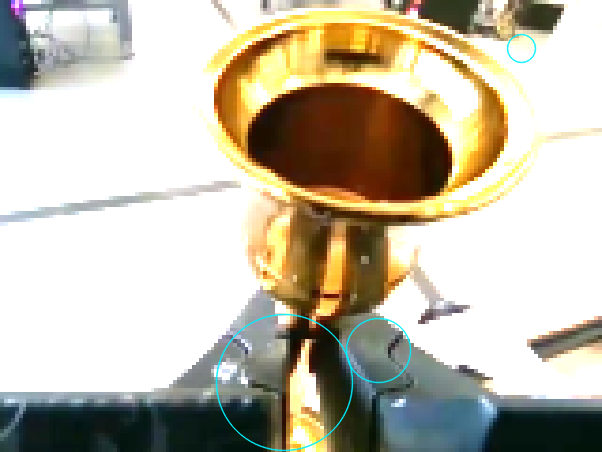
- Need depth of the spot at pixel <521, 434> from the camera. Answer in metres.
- 0.04 m
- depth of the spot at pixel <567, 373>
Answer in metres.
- 0.50 m
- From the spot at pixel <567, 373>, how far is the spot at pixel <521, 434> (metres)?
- 0.54 m
